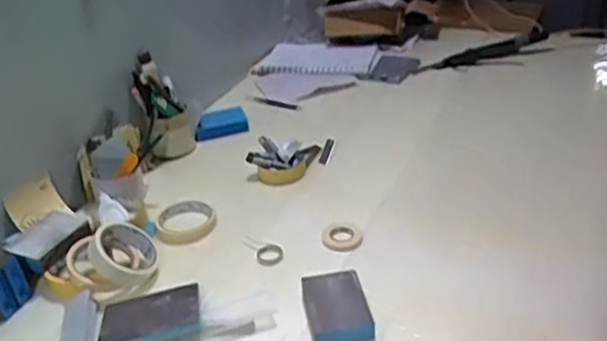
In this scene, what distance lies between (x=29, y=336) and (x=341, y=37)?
35.34 inches

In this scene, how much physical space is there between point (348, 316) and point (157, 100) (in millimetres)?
542

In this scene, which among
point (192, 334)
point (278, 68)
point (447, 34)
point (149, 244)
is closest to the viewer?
point (192, 334)

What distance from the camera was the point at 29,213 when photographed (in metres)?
0.939

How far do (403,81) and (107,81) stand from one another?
1.752 feet

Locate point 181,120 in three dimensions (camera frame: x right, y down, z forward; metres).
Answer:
(-0.214, -0.088, 1.134)

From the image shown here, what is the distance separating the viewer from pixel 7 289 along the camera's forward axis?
0.825m

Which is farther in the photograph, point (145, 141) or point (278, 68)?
point (278, 68)

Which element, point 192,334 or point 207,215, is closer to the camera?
point 192,334

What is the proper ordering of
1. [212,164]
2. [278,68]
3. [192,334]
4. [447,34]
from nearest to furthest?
[192,334] → [212,164] → [447,34] → [278,68]

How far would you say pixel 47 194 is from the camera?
0.961 metres

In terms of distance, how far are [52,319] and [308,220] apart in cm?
35.7

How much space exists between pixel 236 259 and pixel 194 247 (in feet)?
0.246

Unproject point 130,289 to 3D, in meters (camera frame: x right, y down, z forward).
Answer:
(-0.230, 0.158, 0.857)

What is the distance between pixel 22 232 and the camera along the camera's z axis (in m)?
0.922

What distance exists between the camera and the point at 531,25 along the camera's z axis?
1043 mm

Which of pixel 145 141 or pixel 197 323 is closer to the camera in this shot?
pixel 197 323

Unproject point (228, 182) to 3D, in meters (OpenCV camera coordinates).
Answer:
(-0.117, 0.019, 1.015)

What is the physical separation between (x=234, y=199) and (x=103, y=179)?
21.4 centimetres

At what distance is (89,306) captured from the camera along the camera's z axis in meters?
0.813

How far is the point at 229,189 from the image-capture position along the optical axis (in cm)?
99.9

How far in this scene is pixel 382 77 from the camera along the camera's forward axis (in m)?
1.259

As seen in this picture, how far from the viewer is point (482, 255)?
1128mm
